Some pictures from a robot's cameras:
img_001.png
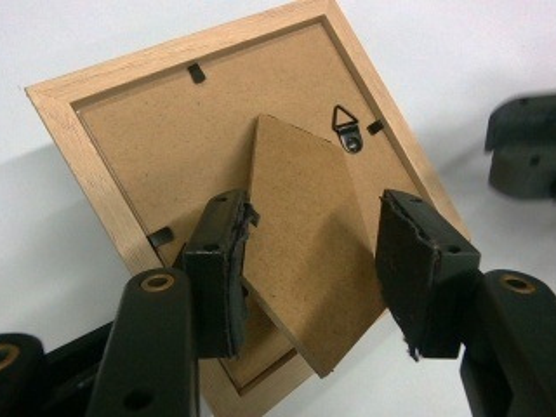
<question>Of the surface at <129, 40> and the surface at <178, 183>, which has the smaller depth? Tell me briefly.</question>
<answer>Going with the surface at <178, 183>.</answer>
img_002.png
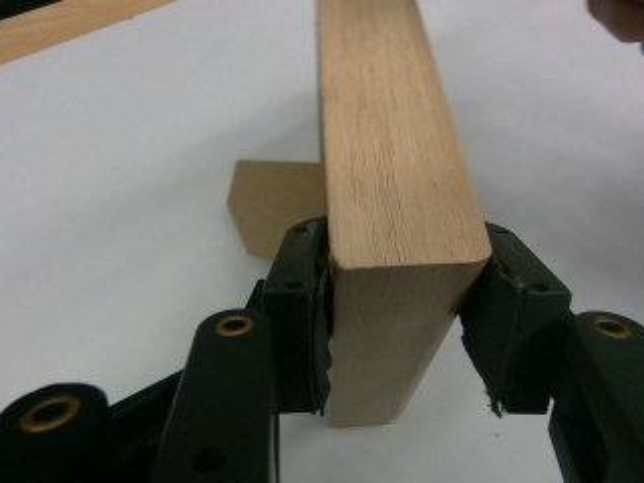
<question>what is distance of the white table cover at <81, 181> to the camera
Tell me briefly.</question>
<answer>Roughly 24.5 cm from the viewpoint.</answer>
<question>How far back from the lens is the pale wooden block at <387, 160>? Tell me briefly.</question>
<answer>It's about 7.6 cm away.</answer>
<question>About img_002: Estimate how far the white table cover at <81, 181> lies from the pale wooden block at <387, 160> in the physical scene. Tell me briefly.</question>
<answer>About 22.0 cm apart.</answer>
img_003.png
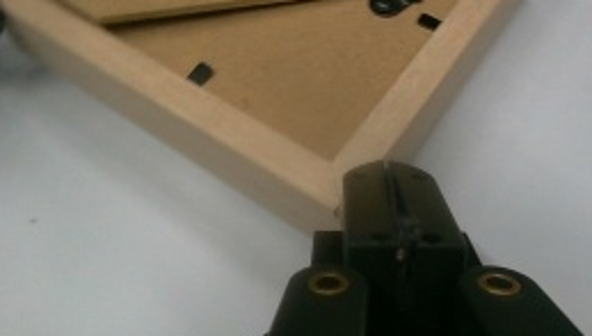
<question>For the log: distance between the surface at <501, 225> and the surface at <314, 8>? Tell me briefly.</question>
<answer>That's roughly 7.7 cm.</answer>
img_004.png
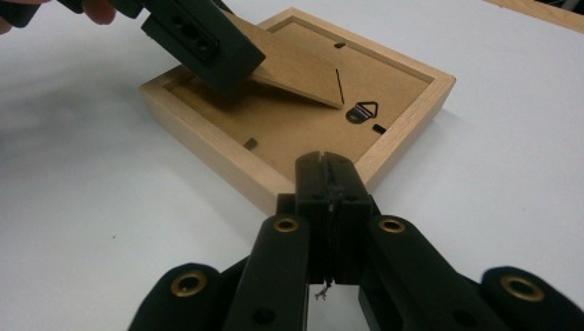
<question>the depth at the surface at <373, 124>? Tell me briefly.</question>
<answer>14.3 cm or so.</answer>
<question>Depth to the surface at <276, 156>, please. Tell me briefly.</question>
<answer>Somewhere near 13.2 cm.</answer>
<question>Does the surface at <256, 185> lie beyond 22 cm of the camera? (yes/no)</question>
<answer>No</answer>
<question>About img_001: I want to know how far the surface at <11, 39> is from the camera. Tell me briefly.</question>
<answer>It's about 18.5 cm away.</answer>
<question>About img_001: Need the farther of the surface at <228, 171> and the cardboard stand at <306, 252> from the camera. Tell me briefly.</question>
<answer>That would be the surface at <228, 171>.</answer>
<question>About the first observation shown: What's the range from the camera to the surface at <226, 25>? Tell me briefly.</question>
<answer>Estimated at 12.5 cm.</answer>
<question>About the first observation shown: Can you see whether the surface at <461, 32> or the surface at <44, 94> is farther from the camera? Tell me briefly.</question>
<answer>Looks like the surface at <461, 32>.</answer>
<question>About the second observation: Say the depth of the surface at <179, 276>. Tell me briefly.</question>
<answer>21.0 cm, roughly.</answer>
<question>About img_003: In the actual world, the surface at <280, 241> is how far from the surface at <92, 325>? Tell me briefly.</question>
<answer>4.9 cm or so.</answer>
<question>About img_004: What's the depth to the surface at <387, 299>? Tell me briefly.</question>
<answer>Estimated at 6.5 cm.</answer>
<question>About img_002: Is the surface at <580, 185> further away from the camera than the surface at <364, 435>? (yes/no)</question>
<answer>Yes</answer>
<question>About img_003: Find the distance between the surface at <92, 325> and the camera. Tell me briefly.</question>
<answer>The depth is 12.3 cm.</answer>
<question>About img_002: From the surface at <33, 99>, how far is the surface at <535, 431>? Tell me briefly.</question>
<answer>Roughly 33.0 cm in a straight line.</answer>
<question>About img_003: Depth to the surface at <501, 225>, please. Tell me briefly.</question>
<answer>About 12.8 cm from the camera.</answer>
